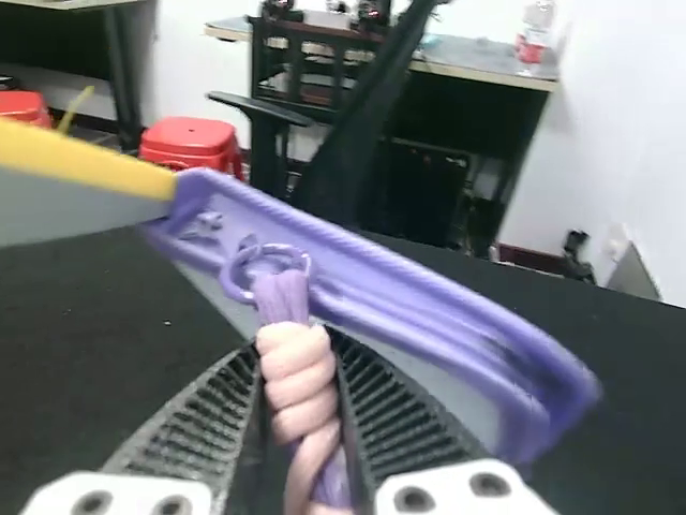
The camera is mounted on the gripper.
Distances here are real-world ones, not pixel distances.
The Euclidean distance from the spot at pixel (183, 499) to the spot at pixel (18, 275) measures 15.0 inches.
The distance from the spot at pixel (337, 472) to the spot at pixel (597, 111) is 65.6 inches.
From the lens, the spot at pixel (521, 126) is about 60.0 inches away.
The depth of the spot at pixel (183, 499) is 2.8 inches.
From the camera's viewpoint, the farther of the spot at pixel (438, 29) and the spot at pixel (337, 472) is the spot at pixel (438, 29).
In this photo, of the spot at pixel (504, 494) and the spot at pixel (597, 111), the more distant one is the spot at pixel (597, 111).
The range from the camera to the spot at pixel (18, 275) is 14.9 inches.
